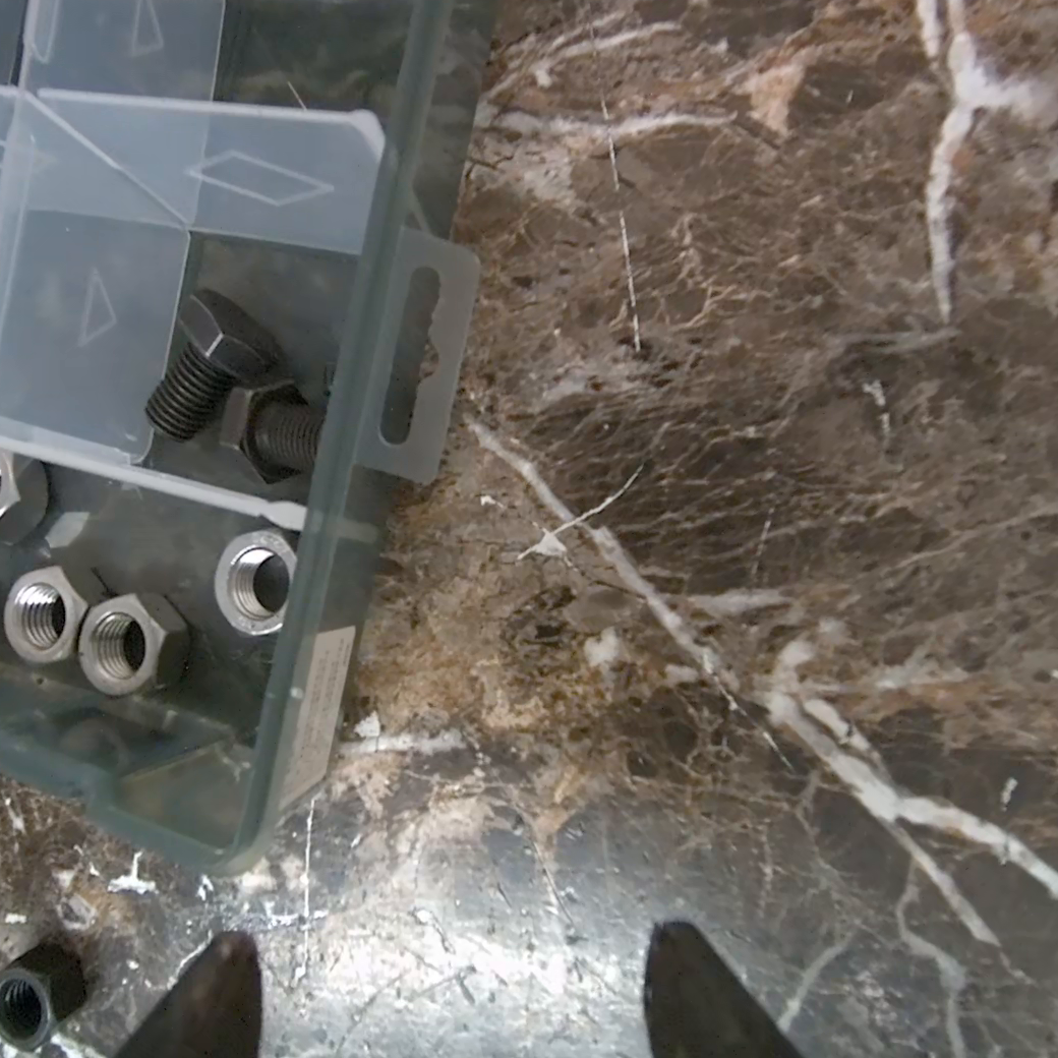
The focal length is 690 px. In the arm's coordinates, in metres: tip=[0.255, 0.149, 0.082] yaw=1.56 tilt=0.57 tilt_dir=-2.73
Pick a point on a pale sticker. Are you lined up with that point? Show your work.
Pale sticker: pixel (331, 665)
Spot straight below the gripper: (528, 812)
Error right in the image ≈ -0.039 m
Error up in the image ≈ 0.034 m
Image right, in the arm's axes = (cos(yaw), sin(yaw)) = (cos(1.56), sin(1.56)) = (0.011, 1.000)
Image up, in the arm's axes = (-sin(yaw), cos(yaw)) = (-1.000, 0.011)
Move = error right × image right + error up × image up = -0.039 × (0.011, 1.000) + 0.034 × (-1.000, 0.011) = (-0.034, -0.039) m
Target = tip + move = (0.255, 0.149) + (-0.034, -0.039) = (0.221, 0.110) m
Length of the move = √((-0.034)² + (-0.039)²) = 0.052 m
Lined up (within 0.02 m)? 0.052 ≥ 0.02, so no
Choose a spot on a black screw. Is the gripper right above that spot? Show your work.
Black screw: pixel (229, 352)
Spot straight below the gripper: (528, 812)
Error right in the image ≈ -0.067 m
Error up in the image ≈ 0.102 m
Image right, in the arm's axes = (cos(yaw), sin(yaw)) = (cos(1.56), sin(1.56)) = (0.011, 1.000)
Image up, in the arm's axes = (-sin(yaw), cos(yaw)) = (-1.000, 0.011)
Move = error right × image right + error up × image up = -0.067 × (0.011, 1.000) + 0.102 × (-1.000, 0.011) = (-0.103, -0.066) m
Target = tip + move = (0.255, 0.149) + (-0.103, -0.066) = (0.152, 0.083) m
Length of the move = √((-0.103)² + (-0.066)²) = 0.122 m
Lined up (within 0.02 m)? 0.122 ≥ 0.02, so no
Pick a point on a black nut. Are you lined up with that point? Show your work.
Black nut: pixel (40, 988)
Spot straight below the gripper: (528, 812)
Error right in the image ≈ -0.129 m
Error up in the image ≈ -0.049 m
Image right, in the arm's axes = (cos(yaw), sin(yaw)) = (cos(1.56), sin(1.56)) = (0.011, 1.000)
Image up, in the arm's axes = (-sin(yaw), cos(yaw)) = (-1.000, 0.011)
Move = error right × image right + error up × image up = -0.129 × (0.011, 1.000) + (-0.049) × (-1.000, 0.011) = (0.048, -0.130) m
Target = tip + move = (0.255, 0.149) + (0.048, -0.130) = (0.303, 0.019) m
Length of the move = √(0.048² + (-0.130)²) = 0.139 m
Lined up (within 0.02 m)? 0.139 ≥ 0.02, so no
